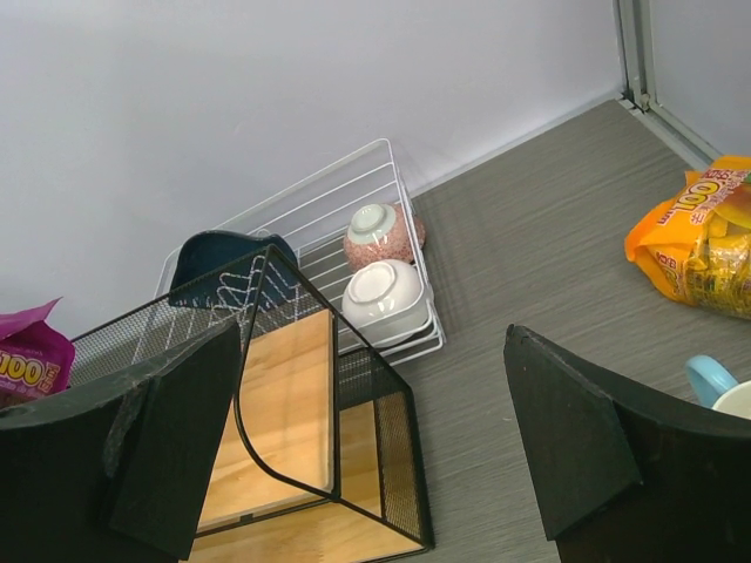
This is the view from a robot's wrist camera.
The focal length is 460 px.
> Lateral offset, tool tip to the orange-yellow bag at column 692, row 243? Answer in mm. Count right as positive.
260
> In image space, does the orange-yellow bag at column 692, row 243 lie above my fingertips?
yes
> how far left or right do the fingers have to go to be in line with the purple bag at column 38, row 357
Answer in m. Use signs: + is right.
-0.221
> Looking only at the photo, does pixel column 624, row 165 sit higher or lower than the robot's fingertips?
higher
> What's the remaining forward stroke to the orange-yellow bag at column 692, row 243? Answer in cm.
18.1
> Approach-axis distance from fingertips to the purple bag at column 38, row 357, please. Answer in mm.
71
